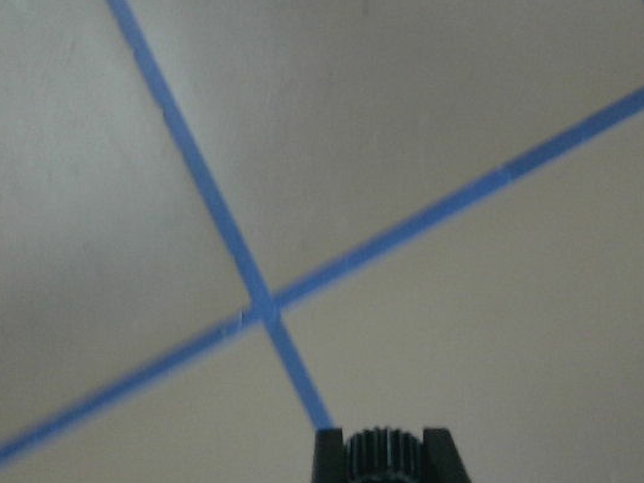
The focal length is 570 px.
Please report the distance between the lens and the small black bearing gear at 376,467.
13.6 centimeters
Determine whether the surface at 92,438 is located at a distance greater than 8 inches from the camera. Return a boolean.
true
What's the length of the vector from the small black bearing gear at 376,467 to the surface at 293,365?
15.6 centimeters
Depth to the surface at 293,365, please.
29.0 centimeters
